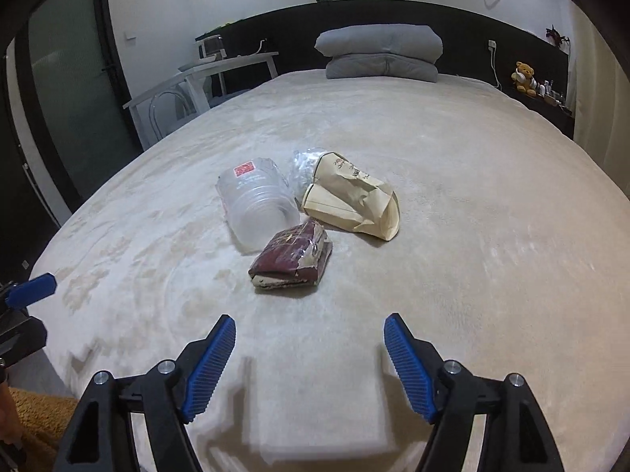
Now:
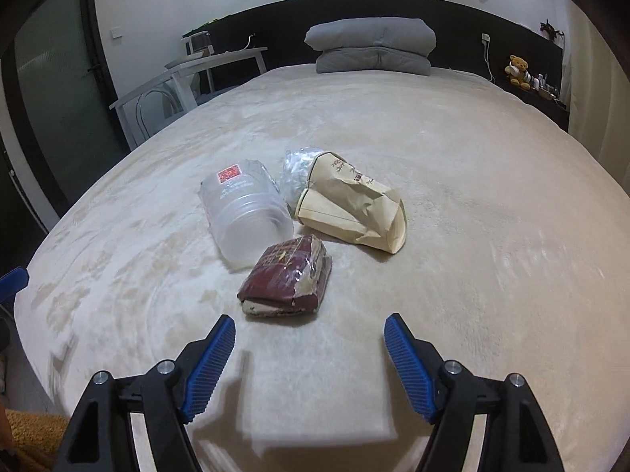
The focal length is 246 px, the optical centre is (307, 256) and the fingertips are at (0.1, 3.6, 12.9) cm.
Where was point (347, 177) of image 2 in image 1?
[347, 173]
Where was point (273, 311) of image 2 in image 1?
[280, 282]
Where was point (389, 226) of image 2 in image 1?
[381, 214]
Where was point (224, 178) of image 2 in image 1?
[239, 172]
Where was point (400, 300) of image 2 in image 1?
[391, 279]
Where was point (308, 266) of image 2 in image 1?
[310, 245]
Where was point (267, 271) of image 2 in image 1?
[275, 250]
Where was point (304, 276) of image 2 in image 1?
[306, 254]
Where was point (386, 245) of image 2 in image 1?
[380, 232]
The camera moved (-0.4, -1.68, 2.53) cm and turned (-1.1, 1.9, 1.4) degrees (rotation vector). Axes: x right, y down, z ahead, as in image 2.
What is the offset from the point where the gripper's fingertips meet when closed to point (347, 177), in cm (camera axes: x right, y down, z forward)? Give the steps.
Match in image 1: (347, 173)
Lens distortion: small
Corrected for the turn = (347, 173) rotated by (1.1, -1.9, -1.4) degrees = (337, 167)
Disparity in x = 337 - 347 = -10 px
Pixels from centre = 337 - 307 = 30 px
Depth = (focal length * move right - pixels from centre * move ahead) / disparity = (246 * (-0.4) - 30 * 2.53) / (-10) = (-98.4 - 75.9) / (-10) = -174.3 / (-10) = 17.4 cm
Right of the camera ≈ 3.0 cm
Down from the camera ≈ -5.9 cm
From the fingertips = (right, down, depth) - fingertips = (3.0, -5.9, 17.4) - (0.1, 3.6, 12.9) = (2.9, -9.5, 4.5) cm
Between the fingers? no
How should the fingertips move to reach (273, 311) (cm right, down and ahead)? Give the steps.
Match in image 1: (280, 282)
Lens distortion: small
Corrected for the turn = (280, 282) rotated by (1.1, -1.9, -1.4) degrees = (272, 278)
Disparity in y = 278 - 311 = -33 px
Pixels from centre = 278 - 256 = 22 px
Depth = (focal length * move down - pixels from centre * move ahead) / disparity = (246 * (-1.68) - 22 * 2.53) / (-33) = (-413.28 - 55.66) / (-33) = -468.94 / (-33) = 14.2 cm
Right of the camera = (x - centre x) * depth / focal length = (273 - 307) * 14.2 / 246 = -2.0 cm
Down from the camera = (y - centre y) * depth / focal length = (311 - 256) * 14.2 / 246 = 3.2 cm
From the fingertips = (right, down, depth) - fingertips = (-2.0, 3.2, 14.2) - (0.1, 3.6, 12.9) = (-2.1, -0.4, 1.3) cm
Between the fingers? maybe
